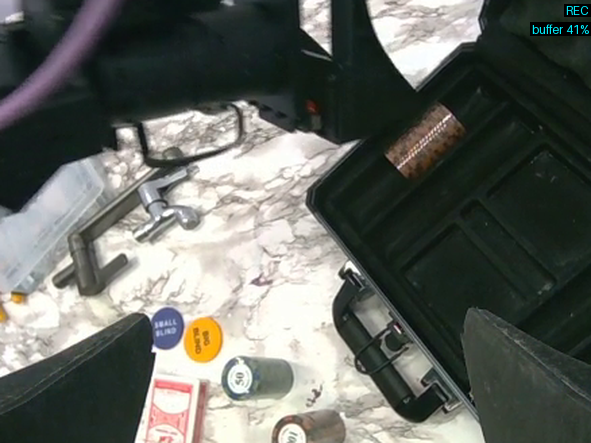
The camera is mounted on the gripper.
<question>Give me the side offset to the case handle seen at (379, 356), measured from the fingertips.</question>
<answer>2.1 inches to the right</answer>
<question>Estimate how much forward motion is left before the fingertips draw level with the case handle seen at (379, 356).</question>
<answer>6.2 inches</answer>
